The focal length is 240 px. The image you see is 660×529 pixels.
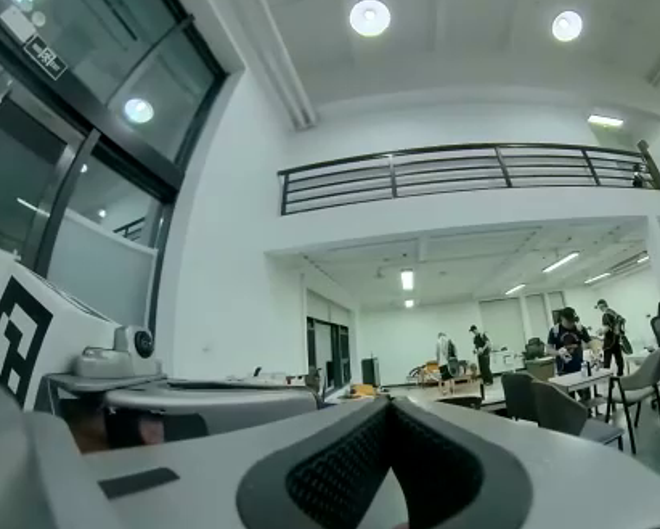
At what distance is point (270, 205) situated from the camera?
358.9cm

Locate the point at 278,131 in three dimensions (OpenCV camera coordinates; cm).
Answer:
(-92.7, -220.8, 390.0)

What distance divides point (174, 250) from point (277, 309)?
65.49 inches

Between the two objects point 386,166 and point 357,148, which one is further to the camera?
point 357,148

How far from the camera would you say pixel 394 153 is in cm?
334.6

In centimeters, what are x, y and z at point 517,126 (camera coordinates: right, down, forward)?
(306.8, -247.7, 306.2)

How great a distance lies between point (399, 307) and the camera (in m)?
6.65

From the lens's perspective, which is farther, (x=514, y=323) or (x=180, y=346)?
(x=514, y=323)

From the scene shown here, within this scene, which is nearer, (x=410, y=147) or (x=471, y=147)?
(x=471, y=147)

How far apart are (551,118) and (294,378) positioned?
5819 millimetres

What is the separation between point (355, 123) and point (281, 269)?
2777mm

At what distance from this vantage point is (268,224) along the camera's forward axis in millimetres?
3459

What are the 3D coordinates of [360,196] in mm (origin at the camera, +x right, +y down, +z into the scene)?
(408, -956, 3373)

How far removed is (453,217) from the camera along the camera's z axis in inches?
104.15

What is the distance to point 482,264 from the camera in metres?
4.39

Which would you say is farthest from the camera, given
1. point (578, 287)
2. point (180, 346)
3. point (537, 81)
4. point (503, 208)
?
point (578, 287)

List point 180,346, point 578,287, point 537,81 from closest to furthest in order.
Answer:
point 180,346 < point 537,81 < point 578,287

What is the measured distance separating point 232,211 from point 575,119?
6055mm

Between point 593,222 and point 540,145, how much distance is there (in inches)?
58.32

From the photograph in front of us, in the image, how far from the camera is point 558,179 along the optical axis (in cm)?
251.4

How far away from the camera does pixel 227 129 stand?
8.882 ft

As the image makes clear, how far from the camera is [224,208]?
2657mm

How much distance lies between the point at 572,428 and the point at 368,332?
6036 mm
